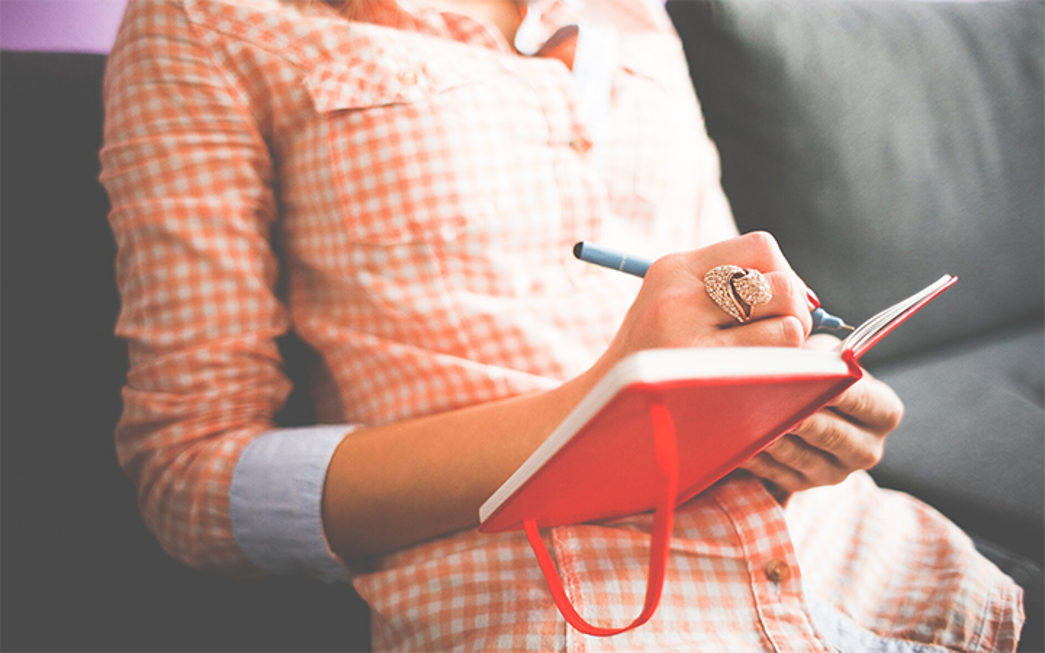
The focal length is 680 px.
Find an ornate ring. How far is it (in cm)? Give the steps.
Pixel: (738, 290)
Opposite edges: (704, 277), (768, 301)
Apparent span = √((768 - 704)² + (301 - 277)²) = 68 px
Physical span ≈ 3.0 cm
Depth = focal length × physical span / apparent span = 680 × 3.0 / 68 = 30.0 cm
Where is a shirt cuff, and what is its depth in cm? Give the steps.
Pixel: (286, 502)
Opposite edges: (283, 428), (289, 573)
Apparent span = √((289 - 283)² + (573 - 428)²) = 145 px
Physical span ≈ 8.3 cm
Depth = focal length × physical span / apparent span = 680 × 8.3 / 145 = 38.9 cm
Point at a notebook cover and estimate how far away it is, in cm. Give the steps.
Pixel: (630, 456)
Opposite edges: (479, 528), (857, 366)
Apparent span = √((857 - 479)² + (528 - 366)²) = 411 px
Physical span ≈ 16.3 cm
Depth = focal length × physical span / apparent span = 680 × 16.3 / 411 = 27.0 cm
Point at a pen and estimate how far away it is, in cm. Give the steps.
Pixel: (643, 264)
Opposite edges: (574, 247), (849, 328)
Apparent span = √((849 - 574)² + (328 - 247)²) = 287 px
Physical span ≈ 15.4 cm
Depth = focal length × physical span / apparent span = 680 × 15.4 / 287 = 36.5 cm
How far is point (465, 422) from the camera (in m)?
0.379
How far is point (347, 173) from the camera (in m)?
0.399
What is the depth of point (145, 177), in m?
0.389
